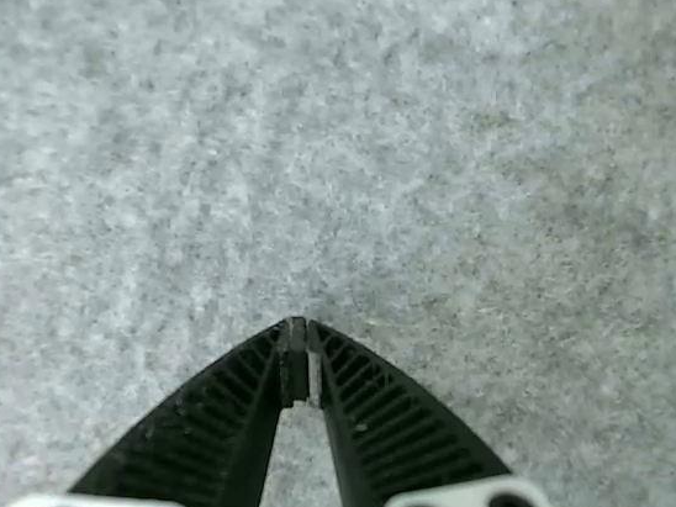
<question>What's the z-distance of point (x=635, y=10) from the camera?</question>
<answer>~125 mm</answer>
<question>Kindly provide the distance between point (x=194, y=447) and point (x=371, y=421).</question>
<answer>~28 mm</answer>
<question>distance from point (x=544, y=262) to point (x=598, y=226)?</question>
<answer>~15 mm</answer>
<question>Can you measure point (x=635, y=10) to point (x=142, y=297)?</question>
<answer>~129 mm</answer>
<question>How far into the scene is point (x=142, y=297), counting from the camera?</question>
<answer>~130 mm</answer>
